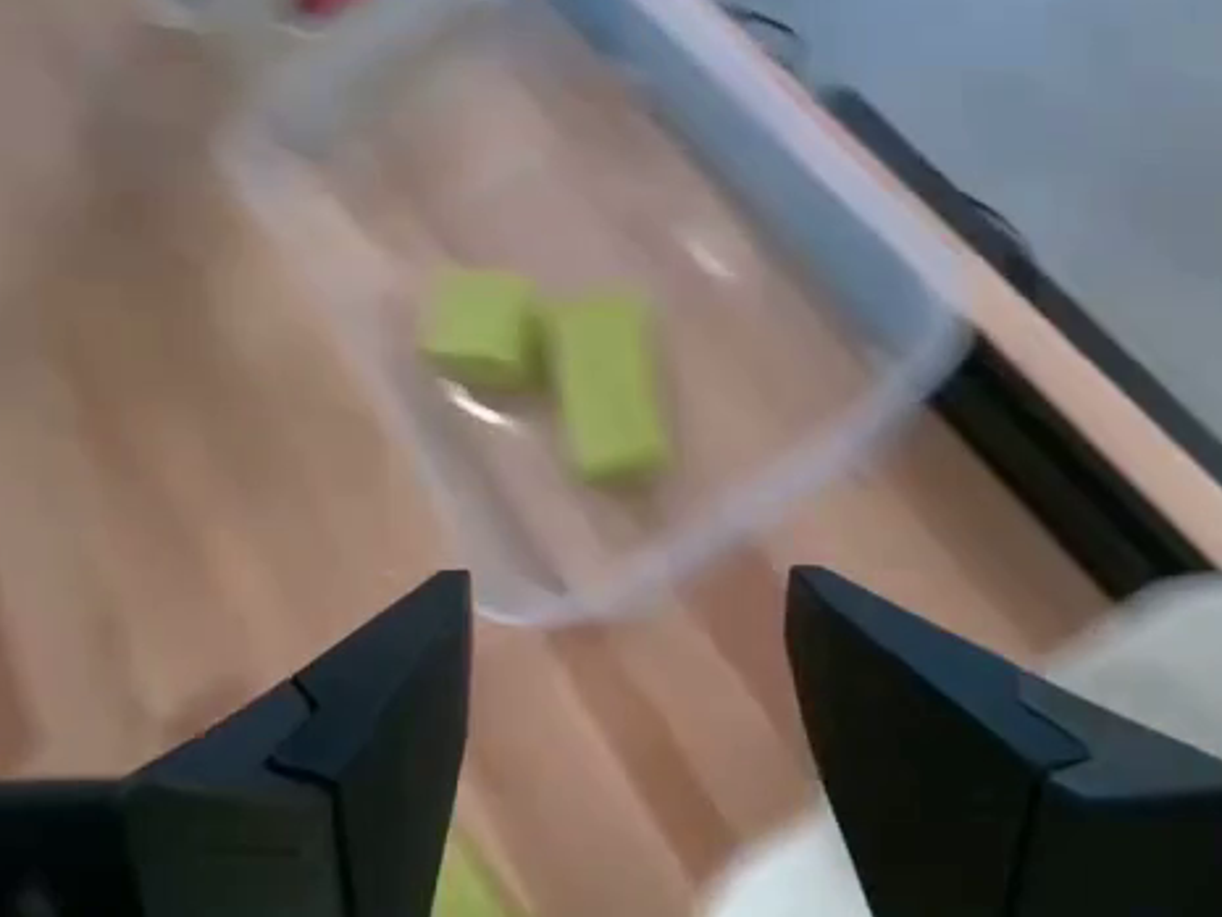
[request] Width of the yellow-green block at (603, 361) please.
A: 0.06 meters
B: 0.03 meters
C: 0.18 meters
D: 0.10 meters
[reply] B
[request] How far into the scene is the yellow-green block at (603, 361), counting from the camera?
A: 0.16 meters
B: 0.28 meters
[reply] B
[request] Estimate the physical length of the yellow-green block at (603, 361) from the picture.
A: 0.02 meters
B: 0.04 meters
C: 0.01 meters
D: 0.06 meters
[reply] D
